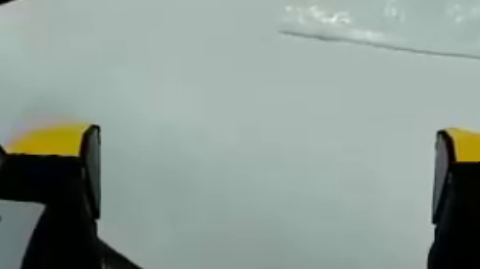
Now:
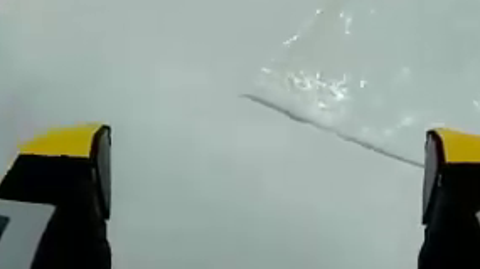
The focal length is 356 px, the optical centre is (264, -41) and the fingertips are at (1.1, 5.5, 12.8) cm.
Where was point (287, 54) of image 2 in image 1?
out of view
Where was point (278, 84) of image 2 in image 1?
[300, 17]
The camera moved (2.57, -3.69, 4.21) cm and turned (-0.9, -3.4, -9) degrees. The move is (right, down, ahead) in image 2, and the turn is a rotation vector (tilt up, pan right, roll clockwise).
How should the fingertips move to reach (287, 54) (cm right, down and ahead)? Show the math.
In image 1: out of view, so can't triangulate
Estimated depth ≈ 27.3 cm
Right of the camera ≈ 1.8 cm
Down from the camera ≈ 7.5 cm
Offset = (right, down, depth) − fingertips = (1.8, 7.5, 27.3) − (1.1, 5.5, 12.8) = (0.7, 2.0, 14.5) cm
Between the fingers? no
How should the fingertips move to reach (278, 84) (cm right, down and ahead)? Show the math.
In image 1: (300, 17)
Lens distortion: too large to triangulate
Estimated depth ≈ 24.8 cm
Right of the camera ≈ 1.0 cm
Down from the camera ≈ 9.2 cm
Offset = (right, down, depth) − fingertips = (1.0, 9.2, 24.8) − (1.1, 5.5, 12.8) = (-0.1, 3.7, 12.0) cm
Between the fingers? no
